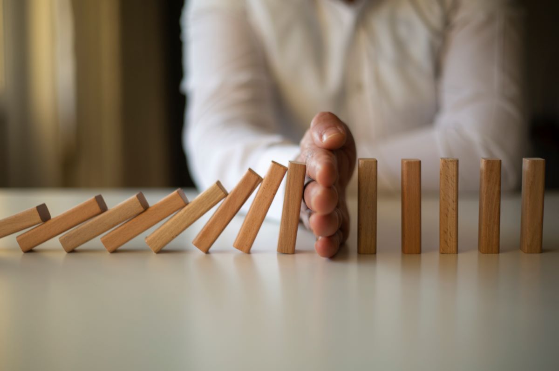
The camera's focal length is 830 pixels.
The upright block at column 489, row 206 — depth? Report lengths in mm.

654 mm

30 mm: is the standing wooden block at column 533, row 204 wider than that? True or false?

false

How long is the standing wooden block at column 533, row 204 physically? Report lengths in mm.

74 mm

